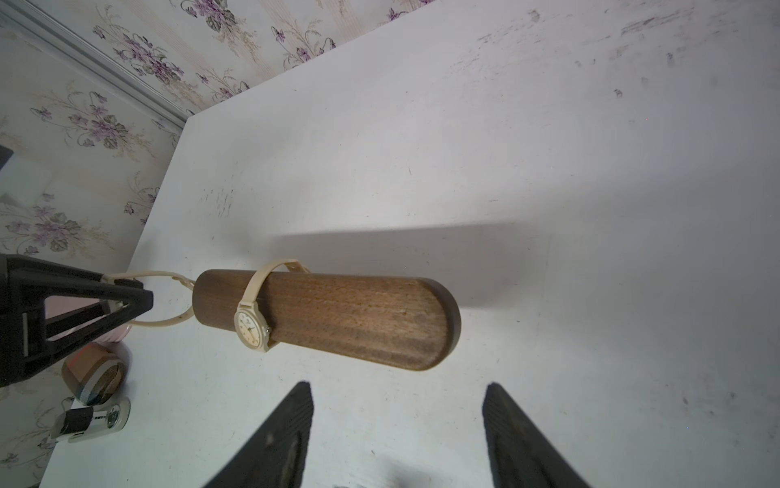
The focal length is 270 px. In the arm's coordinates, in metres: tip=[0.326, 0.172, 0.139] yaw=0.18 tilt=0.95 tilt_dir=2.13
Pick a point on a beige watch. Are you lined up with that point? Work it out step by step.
Beige watch: pixel (253, 329)
Spot straight below the gripper: (476, 381)
Offset right in the image ≈ -0.146 m
Offset up in the image ≈ 0.032 m
Image right, in the arm's axes = (cos(yaw), sin(yaw)) = (cos(0.18), sin(0.18)) = (0.984, 0.179)
Image up, in the arm's axes = (-sin(yaw), cos(yaw)) = (-0.179, 0.984)
Move = offset right × image right + offset up × image up = -0.146 × (0.984, 0.179) + 0.032 × (-0.179, 0.984) = (-0.149, 0.005) m
Goal = tip + move = (0.326, 0.172) + (-0.149, 0.005) = (0.177, 0.177) m
Length of the move = √((-0.149)² + 0.005²) = 0.149 m
Lined up (within 0.02 m)? 0.149 ≥ 0.02, so no
